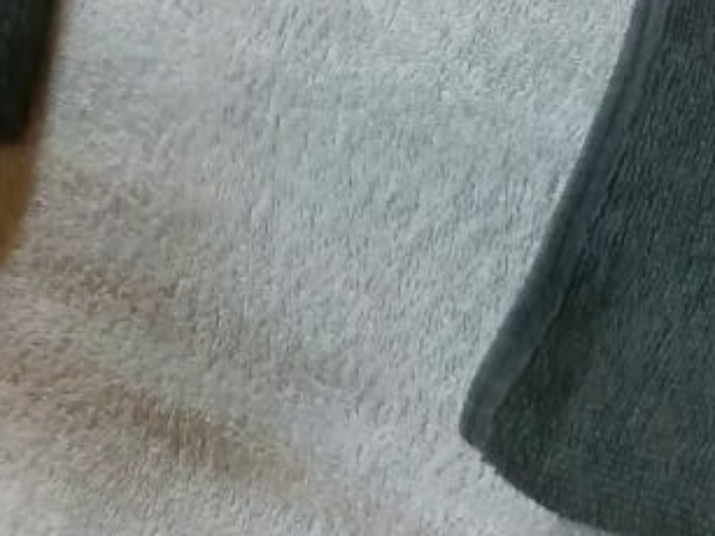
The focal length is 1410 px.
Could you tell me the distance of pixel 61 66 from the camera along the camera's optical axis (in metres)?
0.48

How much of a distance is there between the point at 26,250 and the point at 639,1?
0.22 m

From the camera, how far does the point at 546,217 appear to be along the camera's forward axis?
1.190 feet

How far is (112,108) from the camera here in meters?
0.46

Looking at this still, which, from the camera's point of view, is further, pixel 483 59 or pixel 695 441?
pixel 483 59

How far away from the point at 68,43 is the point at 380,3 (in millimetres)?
119

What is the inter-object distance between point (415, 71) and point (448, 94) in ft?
0.04

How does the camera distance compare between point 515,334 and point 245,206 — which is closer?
point 515,334

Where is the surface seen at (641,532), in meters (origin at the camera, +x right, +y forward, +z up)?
(0.062, 0.302, -0.058)

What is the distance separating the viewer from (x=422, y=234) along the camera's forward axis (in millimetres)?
383

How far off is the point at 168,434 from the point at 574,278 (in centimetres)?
14.3

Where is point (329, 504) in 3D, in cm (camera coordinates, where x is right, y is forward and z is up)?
(-0.8, 38.0, -6.3)

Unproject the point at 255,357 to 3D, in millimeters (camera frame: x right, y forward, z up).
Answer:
(-29, 405, -25)

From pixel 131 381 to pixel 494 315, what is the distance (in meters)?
0.12

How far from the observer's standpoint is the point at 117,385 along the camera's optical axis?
1.414 feet

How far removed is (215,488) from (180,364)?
0.04 metres

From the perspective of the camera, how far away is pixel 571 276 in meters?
0.33

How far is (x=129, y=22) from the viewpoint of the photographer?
464 mm

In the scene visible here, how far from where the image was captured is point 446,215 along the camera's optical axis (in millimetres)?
380

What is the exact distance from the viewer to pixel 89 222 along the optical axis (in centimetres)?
45.3

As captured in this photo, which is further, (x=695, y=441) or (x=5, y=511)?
(x=5, y=511)
